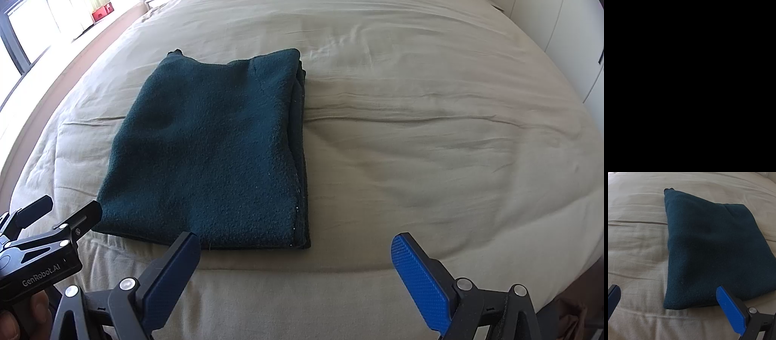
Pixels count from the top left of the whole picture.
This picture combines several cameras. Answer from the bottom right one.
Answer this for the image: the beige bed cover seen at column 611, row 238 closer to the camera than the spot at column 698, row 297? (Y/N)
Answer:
N
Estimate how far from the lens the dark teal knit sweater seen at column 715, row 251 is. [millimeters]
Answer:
I'd estimate 197 mm.
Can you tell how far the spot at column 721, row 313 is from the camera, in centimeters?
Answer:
The depth is 17.4 cm.
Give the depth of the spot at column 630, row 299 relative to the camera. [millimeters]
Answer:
Looks like 159 mm.
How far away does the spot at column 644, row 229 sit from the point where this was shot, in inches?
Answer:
9.4 in from the camera.
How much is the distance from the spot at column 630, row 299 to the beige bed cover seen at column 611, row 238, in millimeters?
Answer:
Around 152 mm.
